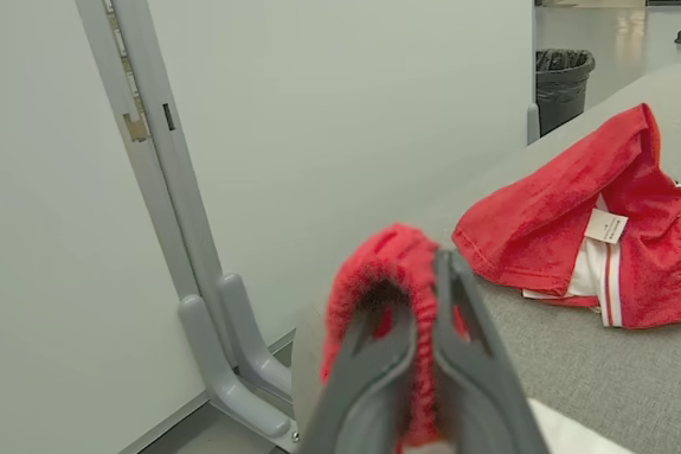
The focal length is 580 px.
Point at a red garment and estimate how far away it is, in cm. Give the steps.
Location: (638, 277)
Opposite edges: (545, 165), (647, 327)
Span in pixels = √((647 − 545)² + (327 − 165)²) = 191 px
Real span ≈ 15.8 cm
Depth = focal length × real span ÷ span in pixels = 580 × 15.8 ÷ 191 = 48.0 cm
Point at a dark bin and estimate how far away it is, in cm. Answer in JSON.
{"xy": [576, 64], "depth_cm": 159.2}
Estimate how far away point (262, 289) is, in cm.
93.4
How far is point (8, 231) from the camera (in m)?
0.629
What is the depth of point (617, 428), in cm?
41.0
